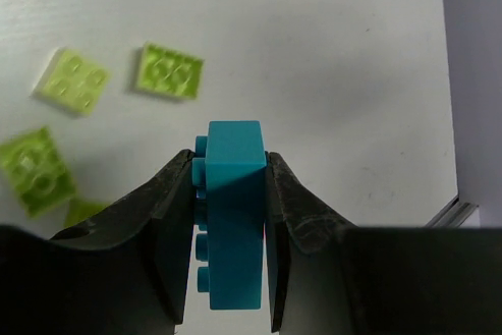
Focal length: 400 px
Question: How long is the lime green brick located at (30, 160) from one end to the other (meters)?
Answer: It's 0.046 meters long.

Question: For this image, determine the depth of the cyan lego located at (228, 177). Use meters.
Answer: Around 0.125 meters.

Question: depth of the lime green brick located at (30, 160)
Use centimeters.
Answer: About 22.8 centimeters.

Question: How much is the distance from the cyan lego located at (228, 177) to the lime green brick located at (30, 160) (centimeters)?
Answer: My estimate is 15.7 centimeters.

